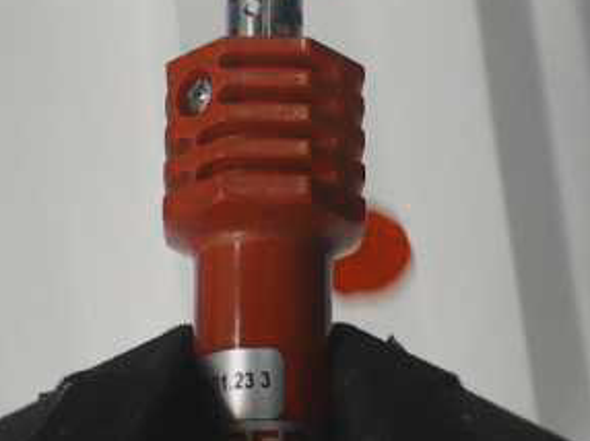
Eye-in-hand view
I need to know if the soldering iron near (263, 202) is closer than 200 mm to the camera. Yes.
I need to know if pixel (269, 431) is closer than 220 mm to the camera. Yes.
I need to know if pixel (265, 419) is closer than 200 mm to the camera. Yes.
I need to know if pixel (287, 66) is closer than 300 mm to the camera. Yes.
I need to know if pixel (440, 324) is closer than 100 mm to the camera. No.
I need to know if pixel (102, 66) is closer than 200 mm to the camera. No.
